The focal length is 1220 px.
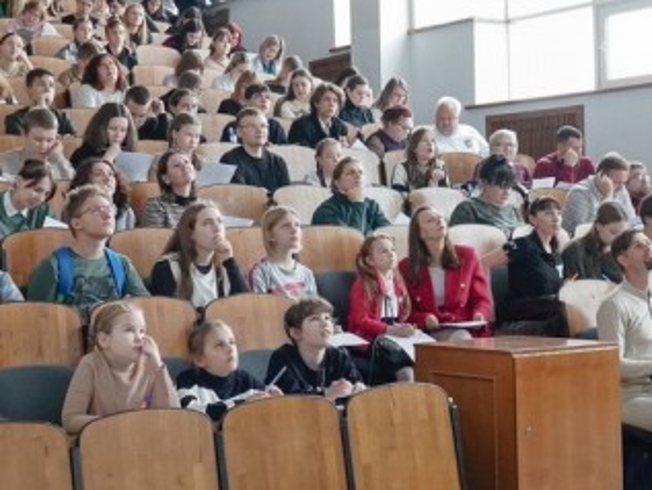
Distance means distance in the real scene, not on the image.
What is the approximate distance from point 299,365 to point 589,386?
93 cm

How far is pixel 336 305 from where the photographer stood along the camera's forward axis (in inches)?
194

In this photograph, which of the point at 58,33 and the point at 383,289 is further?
the point at 58,33

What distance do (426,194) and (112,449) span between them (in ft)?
11.2

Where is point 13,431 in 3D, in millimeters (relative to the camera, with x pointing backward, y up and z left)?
(-2873, -432, 725)

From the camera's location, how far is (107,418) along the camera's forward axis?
3.00 meters

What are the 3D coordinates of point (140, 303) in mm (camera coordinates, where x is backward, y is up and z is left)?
(-3798, -181, 571)

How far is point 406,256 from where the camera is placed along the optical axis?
17.0ft

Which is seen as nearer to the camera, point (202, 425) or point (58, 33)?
point (202, 425)

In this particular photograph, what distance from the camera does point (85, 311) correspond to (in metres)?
3.91

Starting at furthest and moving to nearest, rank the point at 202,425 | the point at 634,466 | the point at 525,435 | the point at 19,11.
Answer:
1. the point at 19,11
2. the point at 634,466
3. the point at 525,435
4. the point at 202,425

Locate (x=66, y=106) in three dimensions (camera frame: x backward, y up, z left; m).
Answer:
(-7.17, 0.81, 1.51)

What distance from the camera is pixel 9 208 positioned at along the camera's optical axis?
4650 millimetres

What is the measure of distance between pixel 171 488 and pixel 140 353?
473mm

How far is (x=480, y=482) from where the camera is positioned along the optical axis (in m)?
3.84

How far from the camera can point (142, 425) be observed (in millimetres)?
3048

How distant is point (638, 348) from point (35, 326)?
7.59 ft

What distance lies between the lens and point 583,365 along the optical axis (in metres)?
3.86

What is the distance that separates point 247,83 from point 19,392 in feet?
13.9

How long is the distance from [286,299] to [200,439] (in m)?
1.12

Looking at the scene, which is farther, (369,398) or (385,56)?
(385,56)

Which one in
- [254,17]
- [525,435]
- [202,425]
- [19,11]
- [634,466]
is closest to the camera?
[202,425]

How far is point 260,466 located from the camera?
3208mm
